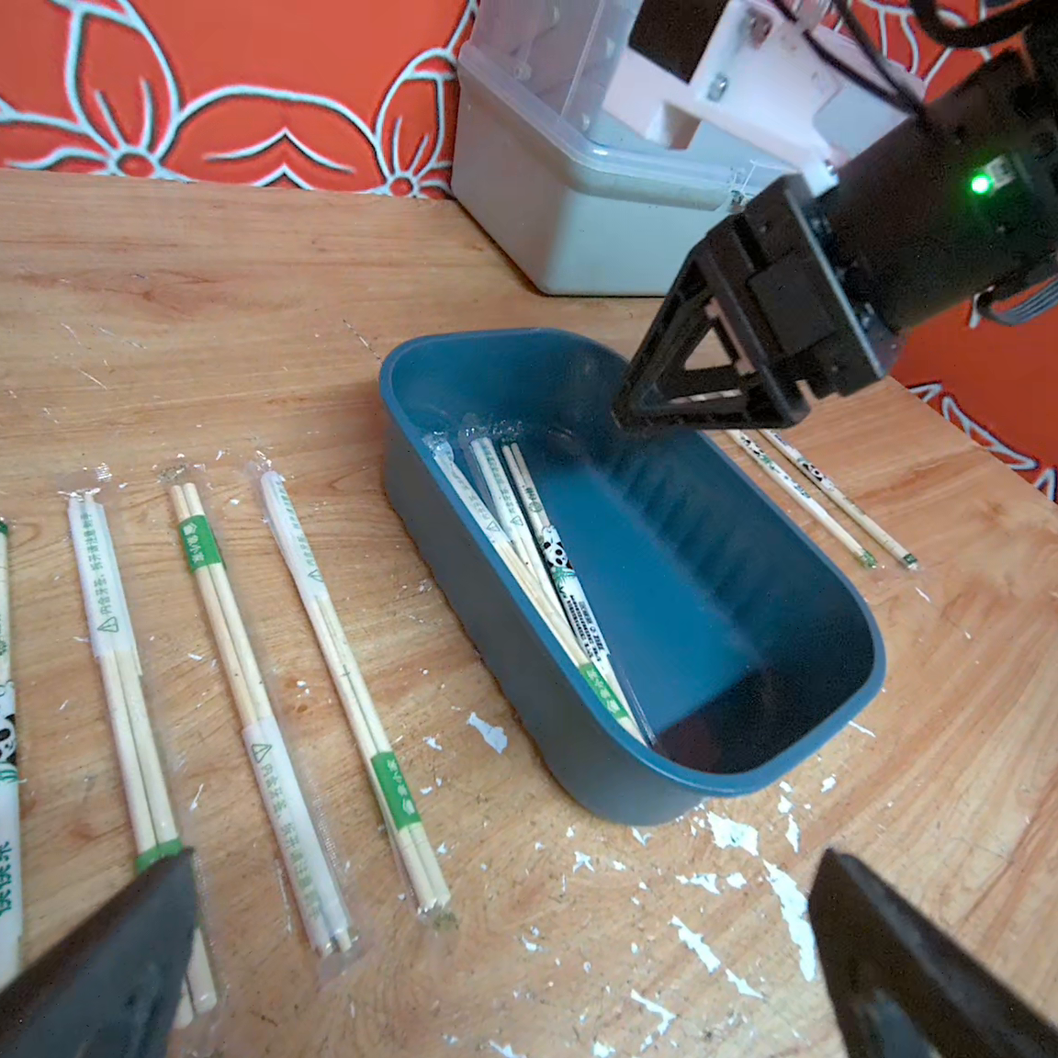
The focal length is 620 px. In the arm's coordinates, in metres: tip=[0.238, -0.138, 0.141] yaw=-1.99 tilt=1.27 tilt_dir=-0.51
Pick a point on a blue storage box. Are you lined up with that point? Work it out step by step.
Blue storage box: at (748, 652)
Spot straight below the gripper: (376, 1035)
Offset right in the image ≈ 0.171 m
Offset up in the image ≈ 0.154 m
Image right, in the arm's axes = (cos(yaw), sin(yaw)) = (cos(-1.99), sin(-1.99)) = (-0.407, -0.913)
Image up, in the arm's axes = (-sin(yaw), cos(yaw)) = (0.913, -0.407)
Move = offset right × image right + offset up × image up = 0.171 × (-0.407, -0.913) + 0.154 × (0.913, -0.407) = (0.071, -0.219) m
Target = tip + move = (0.238, -0.138) + (0.071, -0.219) = (0.309, -0.357) m
Length of the move = √(0.071² + (-0.219)²) = 0.230 m
Lined up (within 0.02 m)? 0.230 ≥ 0.02, so no
